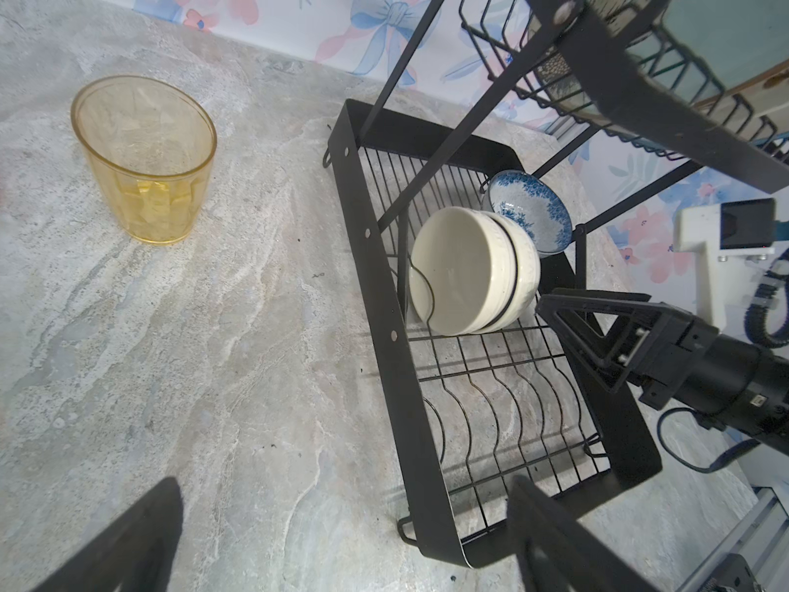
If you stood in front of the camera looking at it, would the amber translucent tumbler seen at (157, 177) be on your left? no
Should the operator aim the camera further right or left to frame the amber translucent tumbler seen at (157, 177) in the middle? left
